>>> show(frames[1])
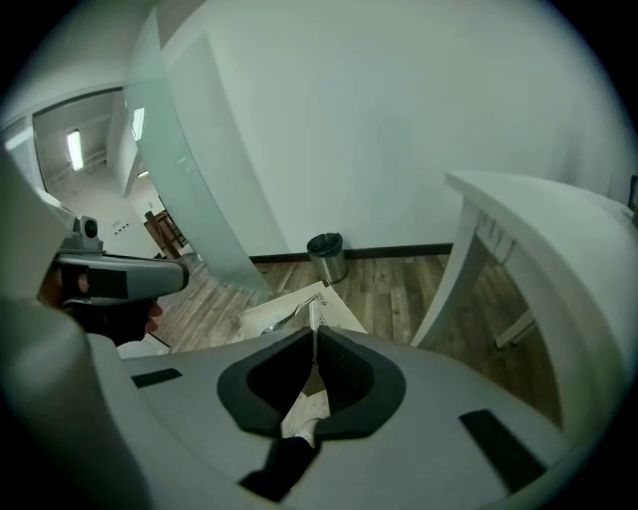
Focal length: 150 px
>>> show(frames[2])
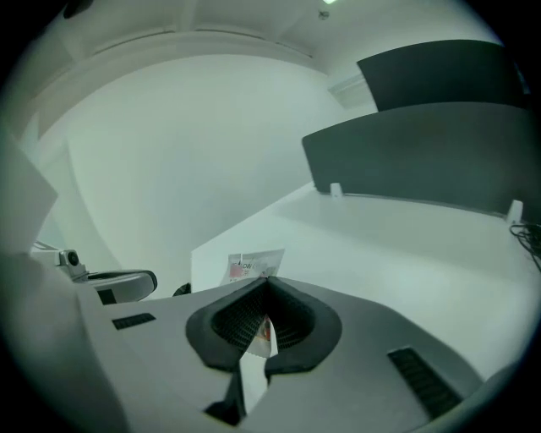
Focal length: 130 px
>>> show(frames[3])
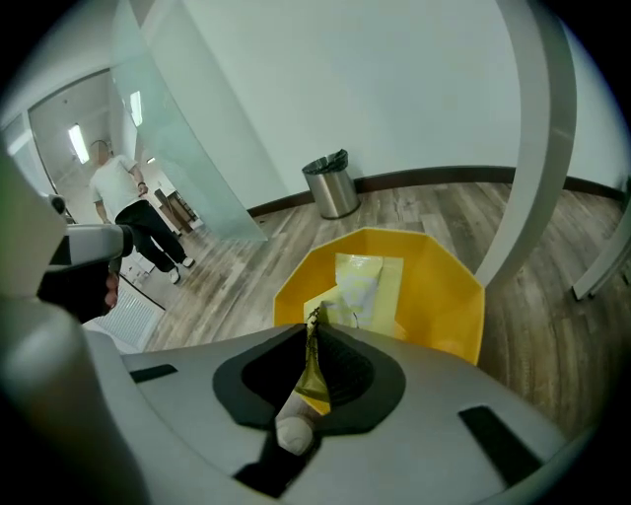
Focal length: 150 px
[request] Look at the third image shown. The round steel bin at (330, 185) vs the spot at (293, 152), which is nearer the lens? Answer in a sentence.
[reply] I'd say the round steel bin at (330, 185).
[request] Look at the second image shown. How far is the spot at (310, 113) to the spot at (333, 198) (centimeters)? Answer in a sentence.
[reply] It comes to 191.7 cm.
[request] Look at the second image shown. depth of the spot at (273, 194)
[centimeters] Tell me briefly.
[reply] Maybe 143.6 cm.
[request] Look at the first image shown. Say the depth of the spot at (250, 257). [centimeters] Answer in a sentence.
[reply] The camera is 155.5 cm from the spot at (250, 257).
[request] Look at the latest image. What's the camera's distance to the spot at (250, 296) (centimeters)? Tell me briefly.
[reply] Estimated at 64.0 cm.
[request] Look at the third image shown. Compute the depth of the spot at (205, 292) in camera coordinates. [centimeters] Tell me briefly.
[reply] About 82.2 cm.
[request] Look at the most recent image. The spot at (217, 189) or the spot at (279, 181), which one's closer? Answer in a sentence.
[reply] The spot at (217, 189) is closer.
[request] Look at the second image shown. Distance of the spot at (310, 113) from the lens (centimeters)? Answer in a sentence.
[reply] The spot at (310, 113) sits about 162.4 cm away.
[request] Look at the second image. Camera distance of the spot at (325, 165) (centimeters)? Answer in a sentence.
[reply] The camera is 44.1 cm from the spot at (325, 165).
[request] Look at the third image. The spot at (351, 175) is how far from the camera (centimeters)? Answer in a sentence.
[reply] It's roughly 84.2 cm from the lens.
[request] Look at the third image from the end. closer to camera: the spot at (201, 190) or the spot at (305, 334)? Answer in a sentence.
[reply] The spot at (305, 334) is closer to the camera.
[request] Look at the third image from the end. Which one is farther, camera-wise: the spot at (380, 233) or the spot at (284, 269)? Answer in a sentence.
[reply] The spot at (284, 269) is further.
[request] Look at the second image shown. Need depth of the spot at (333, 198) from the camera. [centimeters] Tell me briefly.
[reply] 46.8 cm.
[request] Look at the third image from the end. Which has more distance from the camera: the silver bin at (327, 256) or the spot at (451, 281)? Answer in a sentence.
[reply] The farther one is the silver bin at (327, 256).
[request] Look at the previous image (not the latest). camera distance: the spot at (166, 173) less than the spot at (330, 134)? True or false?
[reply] False
